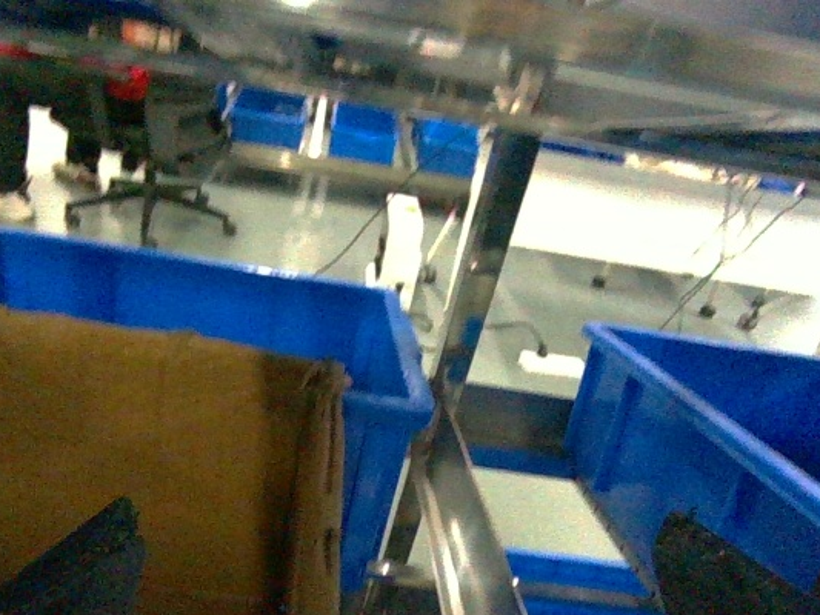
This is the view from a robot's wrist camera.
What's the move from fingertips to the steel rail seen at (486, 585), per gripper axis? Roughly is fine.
10 cm to the right, 31 cm down, 26 cm forward.
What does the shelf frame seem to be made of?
Shiny metal, likely steel
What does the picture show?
A tilted, grainy view through a metal rack holding blue bins, one with cardboard in it, with an office chair and more blue bins in the room behind.
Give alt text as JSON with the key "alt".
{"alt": "Blue plastic bins and brown cardboard on a metal rack, with a room beyond, seen between two dark gripper fingers"}
